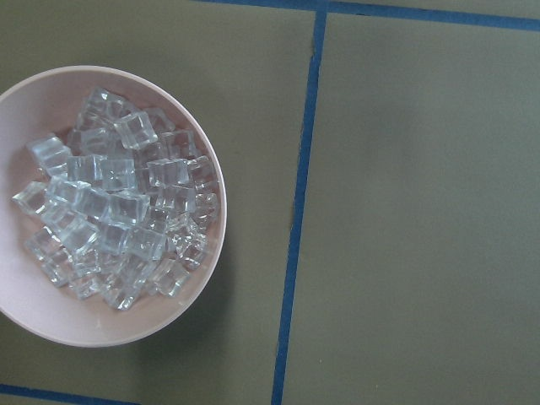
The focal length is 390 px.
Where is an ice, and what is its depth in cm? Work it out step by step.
Position in the image: (30, 200)
Endpoints: (22, 209), (45, 190)
Size in the image = √((45 − 22)² + (209 − 190)²) = 30 px
True size ≈ 2.5 cm
Depth = focal length × true size ÷ size in the image = 390 × 2.5 ÷ 30 = 32.5 cm
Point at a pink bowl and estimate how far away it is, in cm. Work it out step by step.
Position in the image: (40, 105)
Endpoints: (113, 69), (113, 344)
Size in the image = 344 − 69 = 275 px
True size ≈ 19.6 cm
Depth = focal length × true size ÷ size in the image = 390 × 19.6 ÷ 275 = 27.8 cm
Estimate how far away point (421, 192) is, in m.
0.356
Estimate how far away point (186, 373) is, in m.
0.377
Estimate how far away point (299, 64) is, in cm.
35.5
